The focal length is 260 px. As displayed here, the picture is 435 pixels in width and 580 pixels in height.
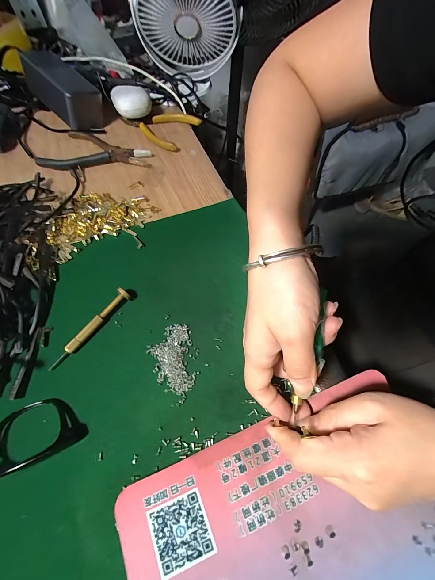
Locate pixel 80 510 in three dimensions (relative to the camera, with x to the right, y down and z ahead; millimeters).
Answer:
(-99, 159, 189)

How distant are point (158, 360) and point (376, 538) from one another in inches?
7.99

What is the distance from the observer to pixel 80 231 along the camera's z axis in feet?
1.010

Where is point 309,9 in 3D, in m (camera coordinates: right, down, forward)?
(0.247, -0.754, 0.703)

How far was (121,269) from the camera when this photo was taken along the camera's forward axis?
285 millimetres

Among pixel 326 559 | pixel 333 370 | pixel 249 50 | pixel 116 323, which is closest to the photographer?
pixel 326 559

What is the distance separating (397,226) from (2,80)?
62.66 inches

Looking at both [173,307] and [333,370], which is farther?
[173,307]

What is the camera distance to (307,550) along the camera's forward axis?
0.177 m

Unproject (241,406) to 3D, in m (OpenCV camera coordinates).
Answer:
(0.020, 0.099, 0.221)

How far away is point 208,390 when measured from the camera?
228 millimetres

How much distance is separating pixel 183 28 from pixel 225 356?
0.482 meters

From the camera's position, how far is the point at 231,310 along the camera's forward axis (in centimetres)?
26.4

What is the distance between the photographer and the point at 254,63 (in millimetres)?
869

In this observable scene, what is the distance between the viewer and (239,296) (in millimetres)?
270

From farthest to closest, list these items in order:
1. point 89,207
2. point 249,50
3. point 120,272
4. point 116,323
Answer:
point 249,50
point 89,207
point 120,272
point 116,323

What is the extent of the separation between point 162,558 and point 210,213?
1.031 feet

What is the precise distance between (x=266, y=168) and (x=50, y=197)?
0.936 ft

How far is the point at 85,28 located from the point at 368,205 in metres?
1.412

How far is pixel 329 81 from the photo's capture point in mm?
206

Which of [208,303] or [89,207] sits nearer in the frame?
[208,303]

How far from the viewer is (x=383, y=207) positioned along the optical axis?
138.7cm

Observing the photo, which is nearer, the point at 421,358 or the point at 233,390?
the point at 233,390
